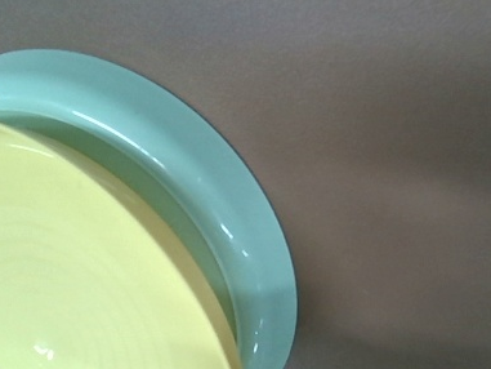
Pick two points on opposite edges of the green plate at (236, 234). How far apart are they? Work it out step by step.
True span ≈ 14.5 cm
Opposite edges: (0, 56), (296, 319)
Apparent span = √((296 − 0)² + (319 − 56)²) = 396 px
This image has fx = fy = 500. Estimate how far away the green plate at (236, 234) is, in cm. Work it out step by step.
Distance = focal length × true span ÷ apparent span = 500 × 14.5 ÷ 396 = 18.3 cm
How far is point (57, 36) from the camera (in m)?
0.172
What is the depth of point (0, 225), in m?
0.183
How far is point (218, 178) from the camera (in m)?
0.171
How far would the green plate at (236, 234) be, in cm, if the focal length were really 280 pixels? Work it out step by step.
Distance = focal length × true span ÷ apparent span = 280 × 14.5 ÷ 396 = 10.3 cm
